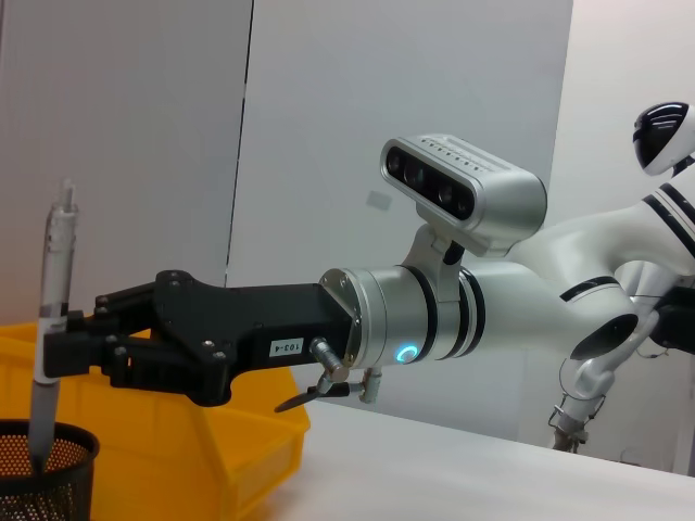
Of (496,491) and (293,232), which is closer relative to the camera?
(496,491)

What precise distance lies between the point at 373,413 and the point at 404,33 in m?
0.468

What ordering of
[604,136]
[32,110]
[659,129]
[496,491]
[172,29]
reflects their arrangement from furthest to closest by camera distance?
[604,136] > [659,129] > [172,29] > [496,491] > [32,110]

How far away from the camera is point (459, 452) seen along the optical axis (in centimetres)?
70.2

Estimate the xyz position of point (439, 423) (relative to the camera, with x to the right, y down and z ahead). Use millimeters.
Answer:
(123, 200, 827)

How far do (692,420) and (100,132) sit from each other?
6.090 ft

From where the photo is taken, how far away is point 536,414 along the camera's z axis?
2.346 m

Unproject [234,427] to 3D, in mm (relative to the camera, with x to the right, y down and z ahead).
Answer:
(-89, 136, 550)

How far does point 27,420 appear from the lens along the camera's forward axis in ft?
1.176

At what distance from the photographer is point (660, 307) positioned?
1776 mm

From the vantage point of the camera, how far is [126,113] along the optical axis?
643 mm

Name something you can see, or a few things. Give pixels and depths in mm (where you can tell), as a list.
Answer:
- yellow bin [229,445]
- pen holder [43,478]: 290 mm

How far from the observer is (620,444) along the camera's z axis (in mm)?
2220

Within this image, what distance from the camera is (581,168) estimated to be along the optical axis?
230.9cm

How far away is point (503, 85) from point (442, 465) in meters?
0.442

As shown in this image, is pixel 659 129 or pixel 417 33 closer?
pixel 417 33

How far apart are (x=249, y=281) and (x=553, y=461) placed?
16.93 inches

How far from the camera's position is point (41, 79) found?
0.538 meters
